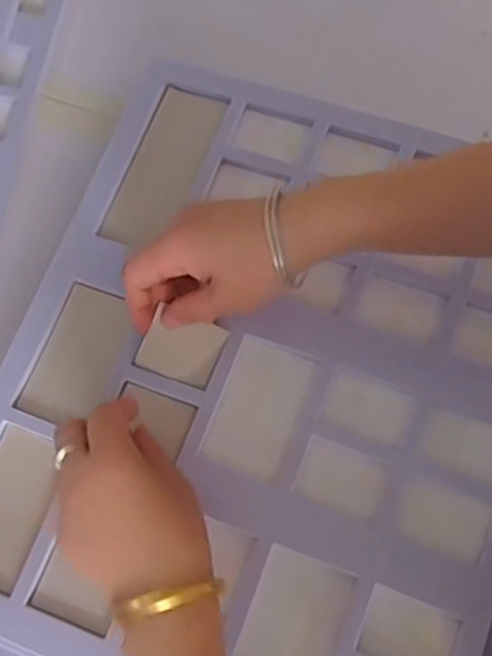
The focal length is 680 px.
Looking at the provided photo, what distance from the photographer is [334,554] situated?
414 millimetres

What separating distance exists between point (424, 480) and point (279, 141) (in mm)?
265

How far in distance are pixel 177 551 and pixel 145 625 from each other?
38 mm

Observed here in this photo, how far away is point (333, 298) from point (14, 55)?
1.132ft

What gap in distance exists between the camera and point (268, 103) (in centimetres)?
52.3

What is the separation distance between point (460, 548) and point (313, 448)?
107mm

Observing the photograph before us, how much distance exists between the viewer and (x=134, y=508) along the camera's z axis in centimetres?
33.6

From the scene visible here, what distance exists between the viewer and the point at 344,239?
0.39 metres

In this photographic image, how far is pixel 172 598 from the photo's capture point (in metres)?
0.33

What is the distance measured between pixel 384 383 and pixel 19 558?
263 millimetres

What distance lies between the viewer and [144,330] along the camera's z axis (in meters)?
0.44

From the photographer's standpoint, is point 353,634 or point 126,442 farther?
point 353,634

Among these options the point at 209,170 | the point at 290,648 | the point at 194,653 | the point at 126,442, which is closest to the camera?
the point at 194,653

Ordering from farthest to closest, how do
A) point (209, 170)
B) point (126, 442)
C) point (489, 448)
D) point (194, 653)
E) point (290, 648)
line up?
point (209, 170)
point (489, 448)
point (290, 648)
point (126, 442)
point (194, 653)

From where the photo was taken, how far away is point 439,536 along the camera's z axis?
1.374ft

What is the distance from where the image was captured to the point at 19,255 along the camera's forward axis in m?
0.55

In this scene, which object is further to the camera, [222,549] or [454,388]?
[454,388]

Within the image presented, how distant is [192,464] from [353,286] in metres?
0.16

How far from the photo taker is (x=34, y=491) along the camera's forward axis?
0.43 metres

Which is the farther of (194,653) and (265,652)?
(265,652)

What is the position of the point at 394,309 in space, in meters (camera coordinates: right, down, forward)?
(0.100, -0.012, 0.472)

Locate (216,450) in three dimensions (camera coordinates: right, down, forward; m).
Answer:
(-0.020, 0.080, 0.436)

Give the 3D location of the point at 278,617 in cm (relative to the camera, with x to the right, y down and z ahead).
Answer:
(2.0, 17.6, 40.3)
